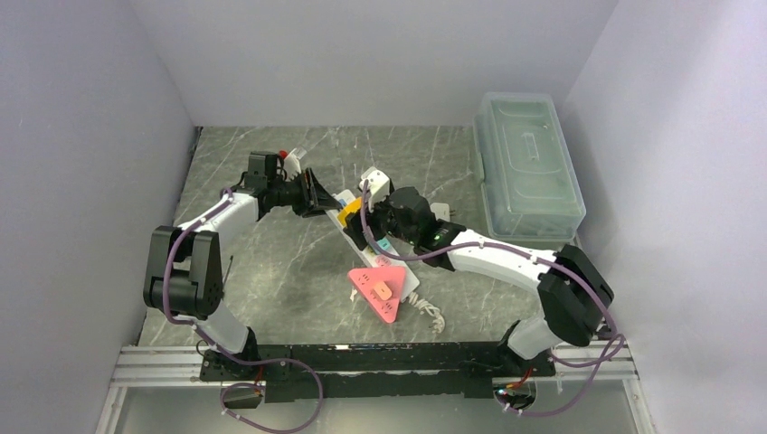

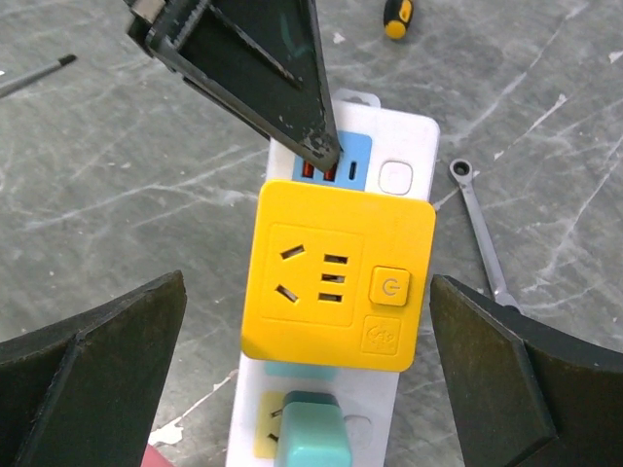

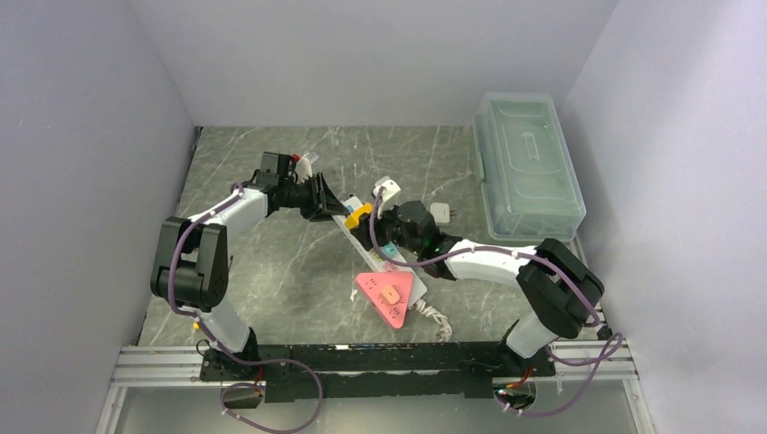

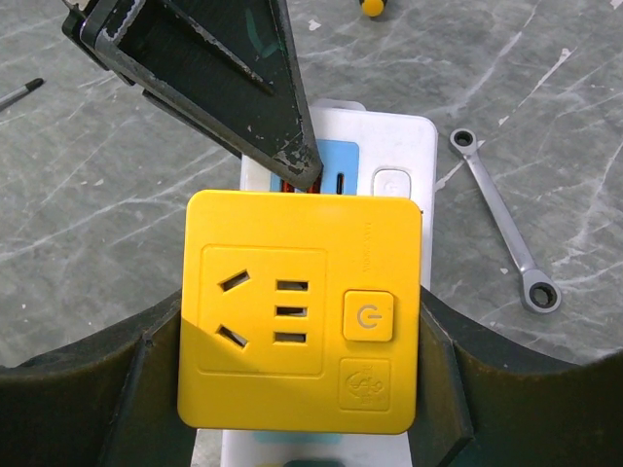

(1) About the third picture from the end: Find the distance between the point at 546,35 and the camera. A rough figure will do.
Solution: 15 inches
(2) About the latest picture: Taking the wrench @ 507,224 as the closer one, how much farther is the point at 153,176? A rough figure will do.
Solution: 2 inches
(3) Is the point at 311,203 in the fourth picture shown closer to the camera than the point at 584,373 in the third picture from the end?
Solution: no
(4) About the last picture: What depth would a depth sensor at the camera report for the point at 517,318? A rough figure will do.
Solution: 10 inches
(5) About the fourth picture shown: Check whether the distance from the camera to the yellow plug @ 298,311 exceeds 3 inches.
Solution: yes
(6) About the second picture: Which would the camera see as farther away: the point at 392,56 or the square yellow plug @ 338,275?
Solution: the point at 392,56
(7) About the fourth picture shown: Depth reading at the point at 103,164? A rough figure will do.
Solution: 13 inches
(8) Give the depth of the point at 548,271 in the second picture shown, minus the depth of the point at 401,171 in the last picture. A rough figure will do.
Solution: 6 inches
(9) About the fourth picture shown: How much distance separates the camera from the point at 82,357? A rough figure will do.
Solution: 3 inches
